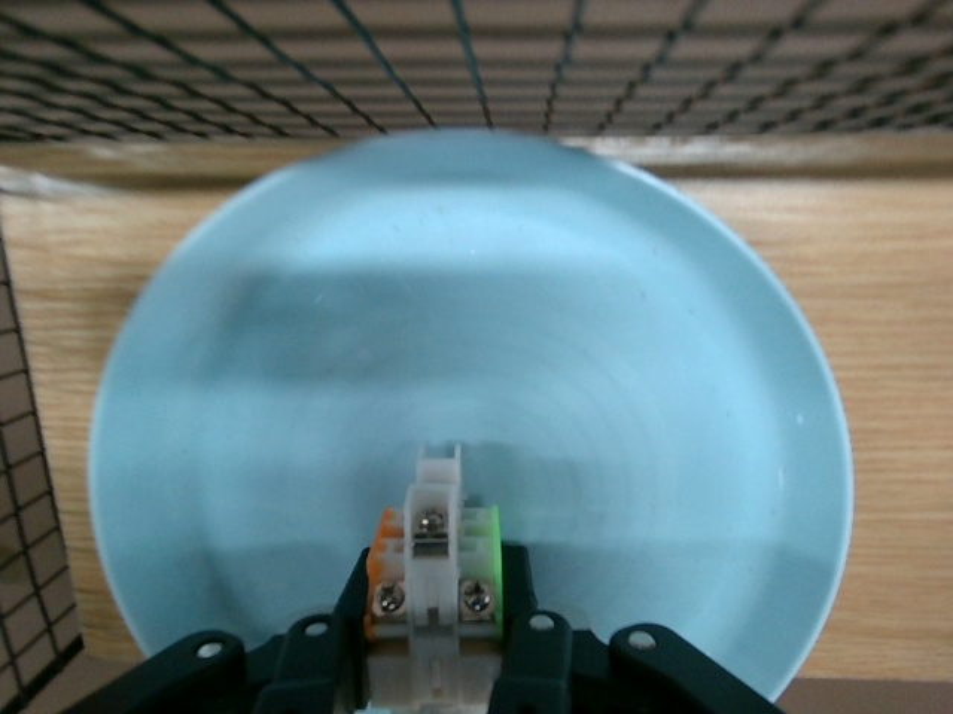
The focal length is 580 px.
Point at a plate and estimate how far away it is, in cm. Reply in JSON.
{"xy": [477, 327], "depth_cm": 15.4}
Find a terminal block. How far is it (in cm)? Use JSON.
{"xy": [435, 543], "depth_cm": 12.3}
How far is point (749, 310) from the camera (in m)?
0.143
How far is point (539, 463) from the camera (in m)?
0.161
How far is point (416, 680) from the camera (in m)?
0.121
